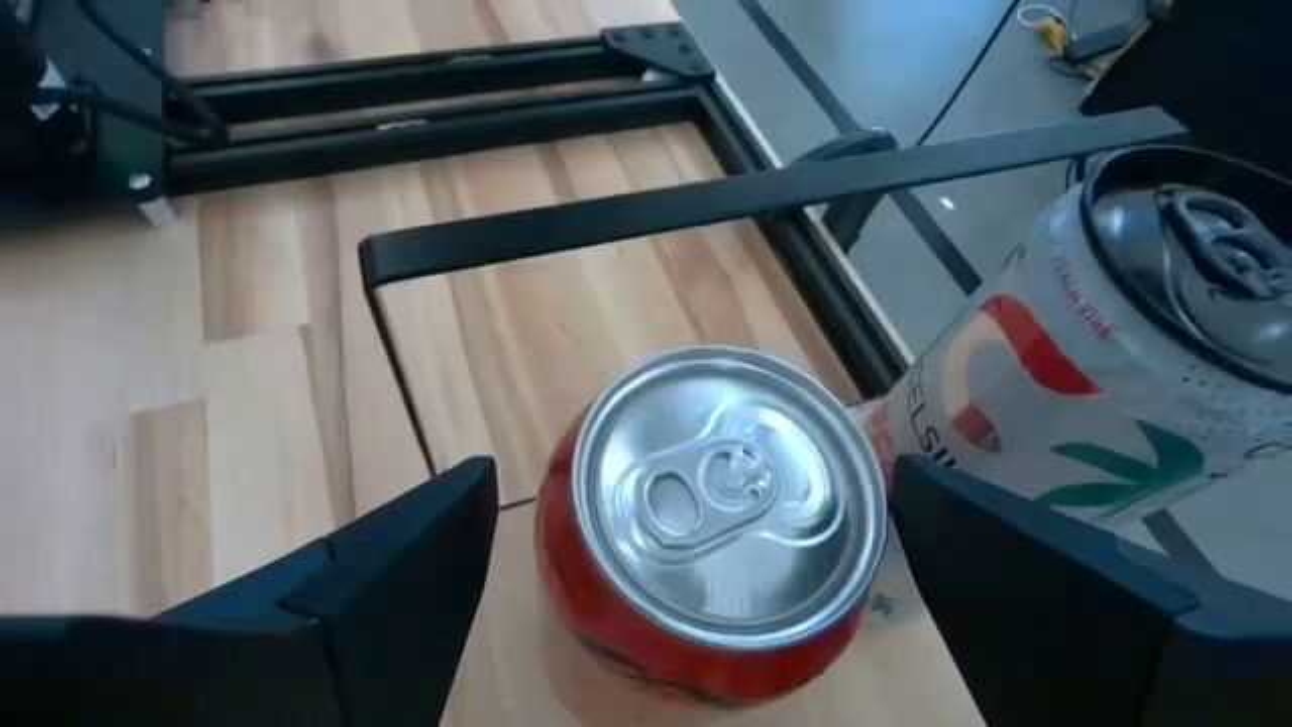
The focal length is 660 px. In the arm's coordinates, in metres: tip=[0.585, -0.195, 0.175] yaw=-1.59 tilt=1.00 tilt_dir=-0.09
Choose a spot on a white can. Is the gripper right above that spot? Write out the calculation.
White can: pixel (1121, 344)
Where the gripper would land: (701, 483)
Gap right in the picture ≈ 0.063 m
Gap up in the picture ≈ 0.014 m
Picture right, in the arm's axes = (cos(yaw), sin(yaw)) = (cos(-1.59), sin(-1.59)) = (-0.019, -1.000)
Picture up, in the arm's axes = (-sin(yaw), cos(yaw)) = (1.000, -0.019)
Move = gap right * picture right + gap up * picture up = 0.063 * (-0.019, -1.000) + 0.014 * (1.000, -0.019) = (0.013, -0.063) m
Target = tip + move = (0.585, -0.195) + (0.013, -0.063) = (0.598, -0.258) m
Length of the move = sqrt(0.013^2 + (-0.063)^2) = 0.064 m
Lined up (within 0.02 m)? 0.064 >= 0.02, so no
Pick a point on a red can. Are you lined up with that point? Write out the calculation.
Red can: pixel (727, 505)
Where the gripper would land: (701, 483)
Gap right in the picture ≈ 0.004 m
Gap up in the picture ≈ -0.003 m
Picture right, in the arm's axes = (cos(yaw), sin(yaw)) = (cos(-1.59), sin(-1.59)) = (-0.019, -1.000)
Picture up, in the arm's axes = (-sin(yaw), cos(yaw)) = (1.000, -0.019)
Move = gap right * picture right + gap up * picture up = 0.004 * (-0.019, -1.000) + (-0.003) * (1.000, -0.019) = (-0.003, -0.004) m
Target = tip + move = (0.585, -0.195) + (-0.003, -0.004) = (0.582, -0.199) m
Length of the move = sqrt((-0.003)^2 + (-0.004)^2) = 0.005 m
Lined up (within 0.02 m)? 0.005 < 0.02, so yes
